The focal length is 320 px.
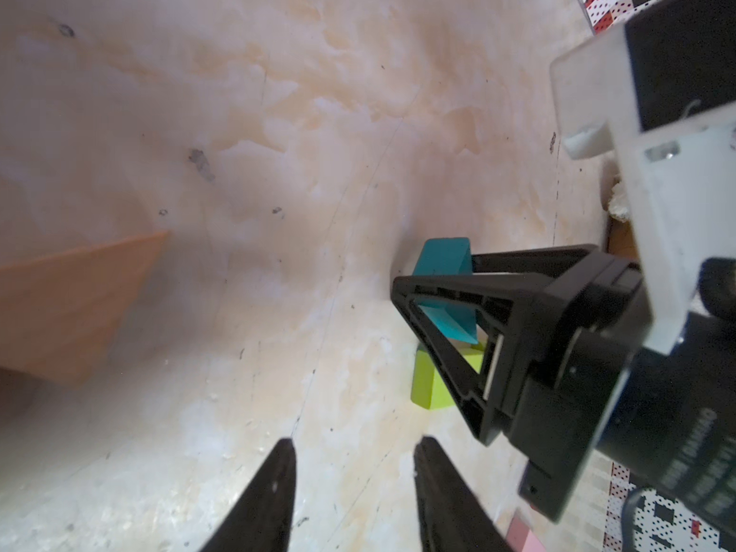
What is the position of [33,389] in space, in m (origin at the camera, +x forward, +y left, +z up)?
(0.086, 0.095, -0.030)

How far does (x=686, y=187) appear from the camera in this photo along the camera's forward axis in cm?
9.3

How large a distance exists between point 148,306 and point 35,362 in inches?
1.50

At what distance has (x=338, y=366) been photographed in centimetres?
15.8

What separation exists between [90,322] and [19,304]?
0.012 metres

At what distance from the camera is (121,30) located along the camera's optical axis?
95 millimetres

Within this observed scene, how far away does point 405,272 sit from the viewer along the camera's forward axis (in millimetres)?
185

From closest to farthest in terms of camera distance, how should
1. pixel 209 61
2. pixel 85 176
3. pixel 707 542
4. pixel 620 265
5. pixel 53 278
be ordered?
pixel 53 278 → pixel 85 176 → pixel 209 61 → pixel 620 265 → pixel 707 542

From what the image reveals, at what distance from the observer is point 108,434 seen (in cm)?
9.8

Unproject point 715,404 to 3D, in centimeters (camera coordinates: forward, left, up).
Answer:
(9.2, -9.5, -3.3)

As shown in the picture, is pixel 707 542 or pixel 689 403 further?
pixel 707 542

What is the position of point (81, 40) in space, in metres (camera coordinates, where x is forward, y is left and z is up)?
(0.089, 0.083, 0.064)

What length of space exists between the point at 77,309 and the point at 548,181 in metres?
0.344

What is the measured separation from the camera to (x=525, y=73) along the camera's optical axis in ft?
0.870

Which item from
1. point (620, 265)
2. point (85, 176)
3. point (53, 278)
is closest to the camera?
point (53, 278)

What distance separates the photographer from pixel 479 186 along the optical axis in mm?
231

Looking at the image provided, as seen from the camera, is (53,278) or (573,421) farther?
(573,421)

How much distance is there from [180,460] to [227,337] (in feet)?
0.142

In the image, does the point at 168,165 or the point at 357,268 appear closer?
the point at 168,165

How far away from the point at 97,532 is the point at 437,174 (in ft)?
0.695

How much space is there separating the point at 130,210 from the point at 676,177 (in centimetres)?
16.2

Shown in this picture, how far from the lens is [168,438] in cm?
10.9

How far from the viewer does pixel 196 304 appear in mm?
113
